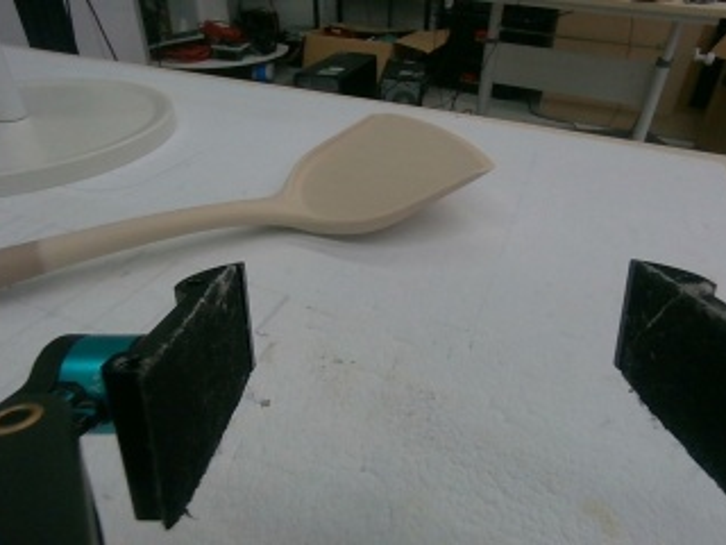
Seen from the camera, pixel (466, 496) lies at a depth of 0.13 metres.
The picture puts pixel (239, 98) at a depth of 0.43 metres.
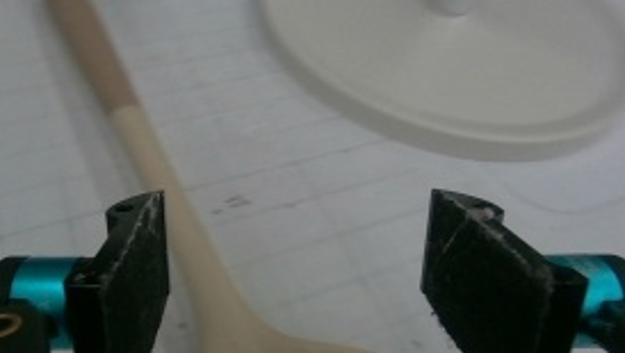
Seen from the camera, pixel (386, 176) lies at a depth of 0.22 metres.
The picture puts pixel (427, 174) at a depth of 0.22 metres.
